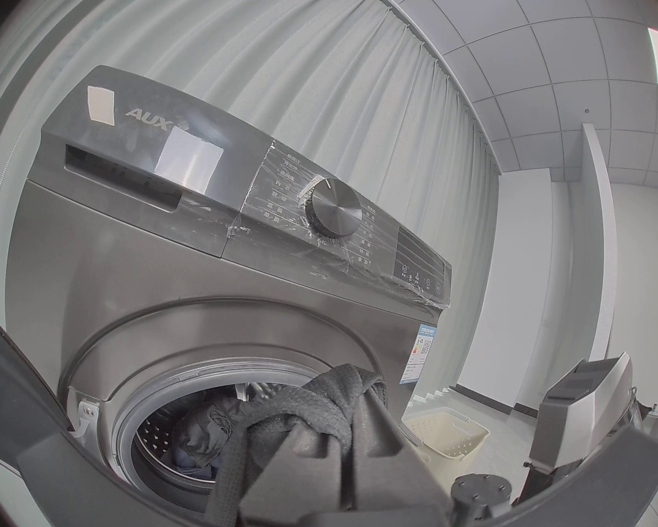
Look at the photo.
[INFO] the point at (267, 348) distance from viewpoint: 0.199 m
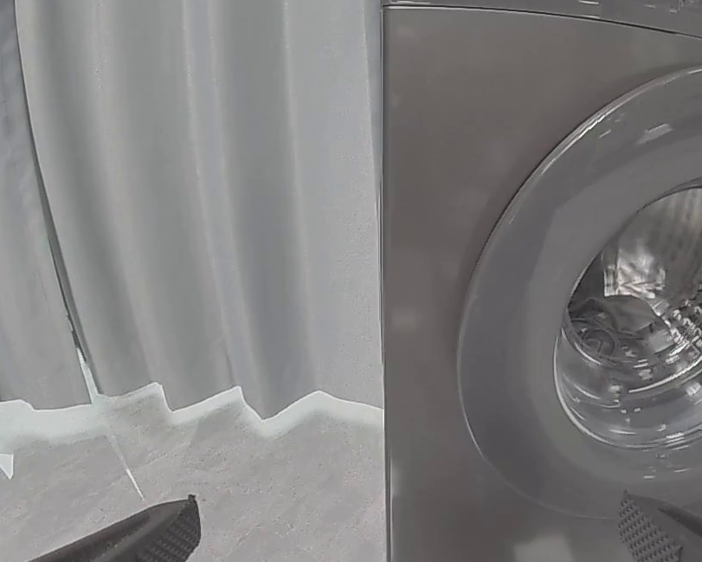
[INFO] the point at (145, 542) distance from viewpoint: 0.081 m
